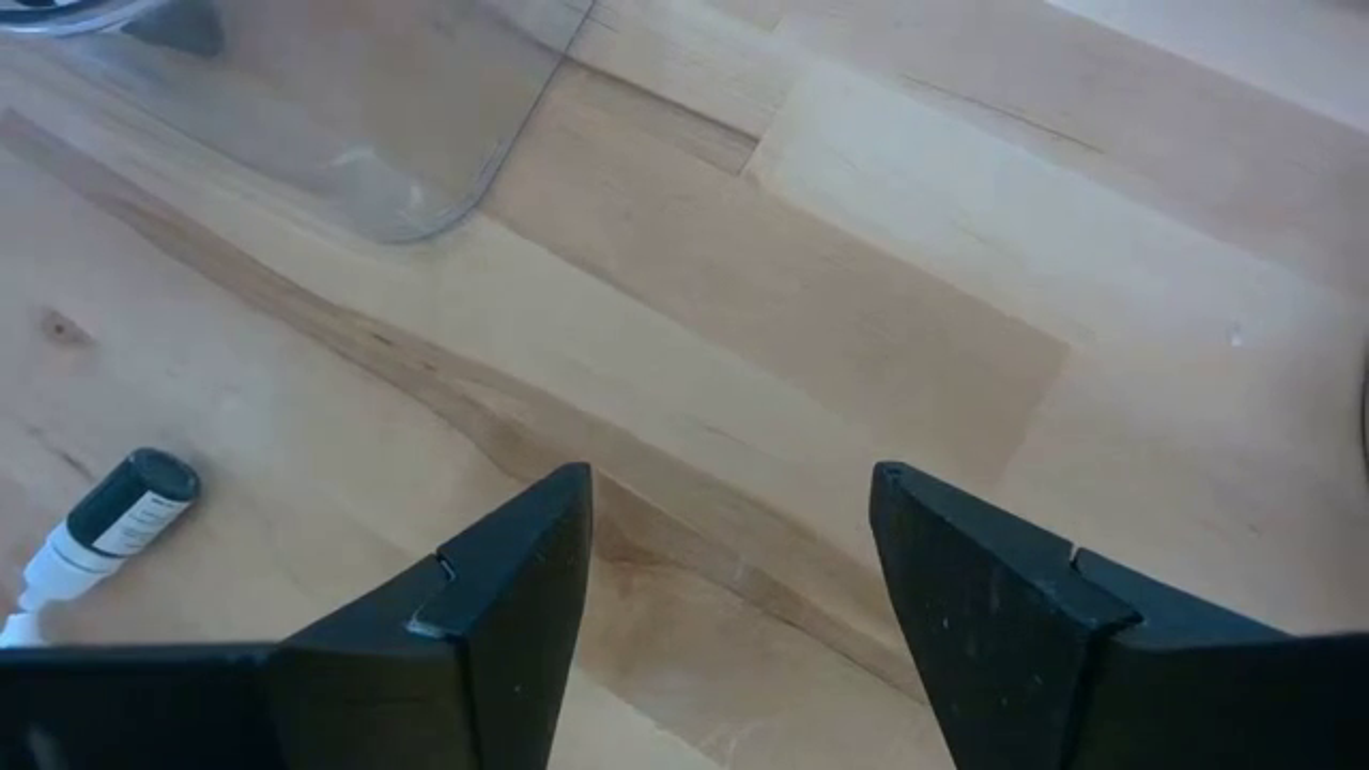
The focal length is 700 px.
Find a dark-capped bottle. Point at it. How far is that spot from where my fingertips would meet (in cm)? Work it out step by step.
Where the fingertips would meet: pixel (750, 503), depth ≈ 10.9 cm
Dark-capped bottle: pixel (108, 527), depth ≈ 17.3 cm
Forward = object depth - fingertip depth = 17.3 - 10.9 = 6.4 cm
Right of the fingertips ≈ -15.5 cm
Down from the fingertips ≈ 1.8 cm
Total distance = √(forward² + right² + down²) = √(6.4² + (-15.5)² + 1.8²) = 16.9 cm
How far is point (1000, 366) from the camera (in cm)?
17.8
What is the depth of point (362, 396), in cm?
19.2
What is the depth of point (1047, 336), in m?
0.179
